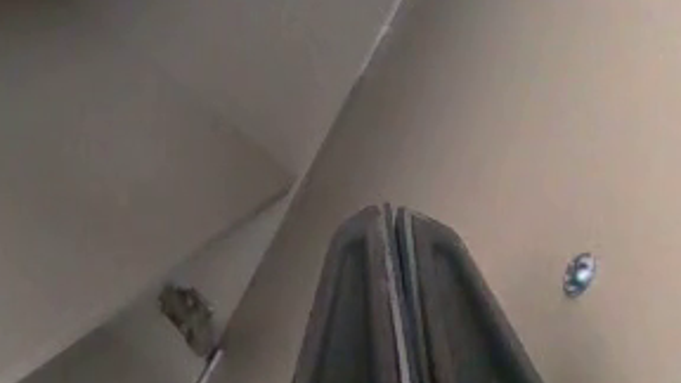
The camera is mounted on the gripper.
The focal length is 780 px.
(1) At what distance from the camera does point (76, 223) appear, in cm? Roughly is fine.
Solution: 41 centimetres
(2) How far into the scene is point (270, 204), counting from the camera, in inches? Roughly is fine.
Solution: 20 inches
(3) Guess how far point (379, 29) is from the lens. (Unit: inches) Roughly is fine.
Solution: 18 inches
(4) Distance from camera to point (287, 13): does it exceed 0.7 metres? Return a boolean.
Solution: false
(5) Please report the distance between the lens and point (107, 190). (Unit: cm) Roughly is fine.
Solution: 44 centimetres
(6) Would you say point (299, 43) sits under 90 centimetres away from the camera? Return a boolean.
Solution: true
